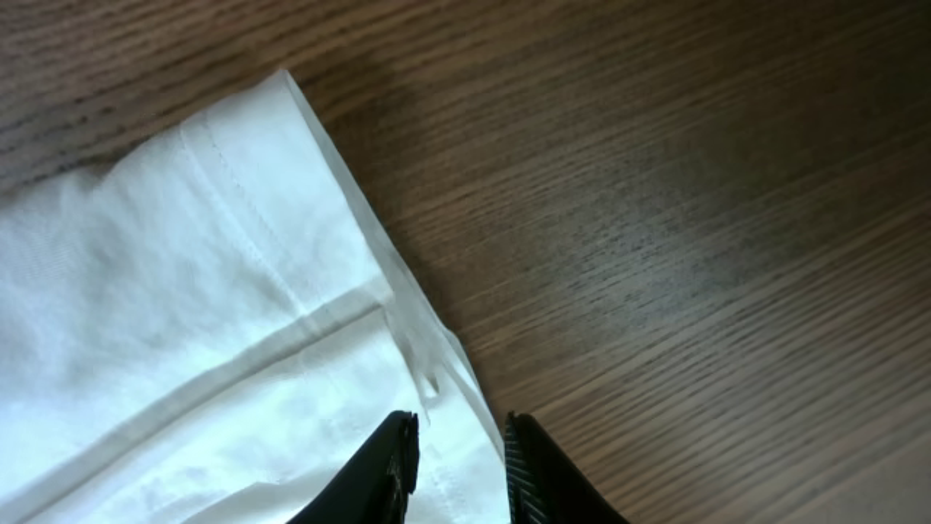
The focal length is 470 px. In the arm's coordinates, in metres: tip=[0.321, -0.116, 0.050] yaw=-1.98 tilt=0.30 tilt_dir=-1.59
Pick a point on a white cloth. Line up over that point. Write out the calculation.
White cloth: pixel (224, 334)
Spot straight below the gripper: (414, 323)
Error right in the image ≈ -0.053 m
Error up in the image ≈ 0.002 m
Image right, in the arm's axes = (cos(yaw), sin(yaw)) = (cos(-1.98), sin(-1.98)) = (-0.398, -0.917)
Image up, in the arm's axes = (-sin(yaw), cos(yaw)) = (0.917, -0.398)
Move = error right × image right + error up × image up = -0.053 × (-0.398, -0.917) + 0.002 × (0.917, -0.398) = (0.023, 0.048) m
New position = tip + move = (0.321, -0.116) + (0.023, 0.048) = (0.344, -0.068) m
Length of the move = √(0.023² + 0.048²) = 0.053 m
Already lined up (within 0.02 m)? 0.053 ≥ 0.02, so no
